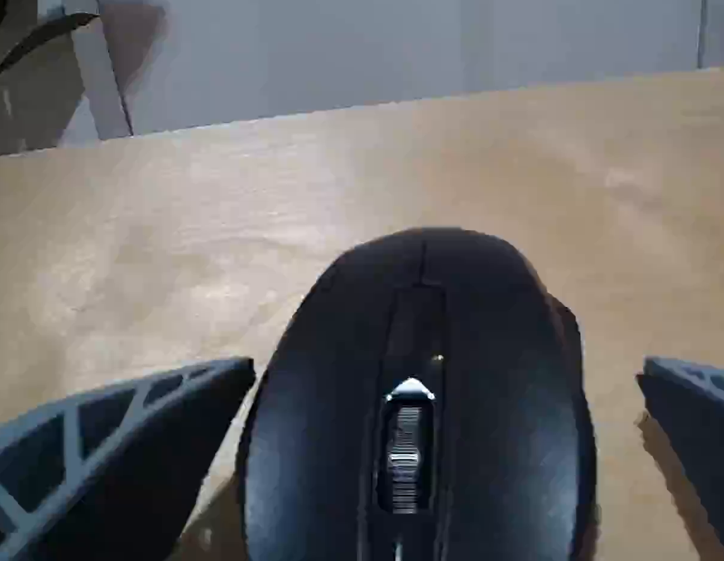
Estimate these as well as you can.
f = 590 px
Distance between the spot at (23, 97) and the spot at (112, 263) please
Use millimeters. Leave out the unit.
1112
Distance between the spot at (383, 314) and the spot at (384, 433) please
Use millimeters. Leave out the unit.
21
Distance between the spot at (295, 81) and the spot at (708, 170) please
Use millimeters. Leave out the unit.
1214
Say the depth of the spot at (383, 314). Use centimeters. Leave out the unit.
10.2
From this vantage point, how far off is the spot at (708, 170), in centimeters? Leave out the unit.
22.2
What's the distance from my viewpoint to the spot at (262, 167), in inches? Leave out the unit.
11.4
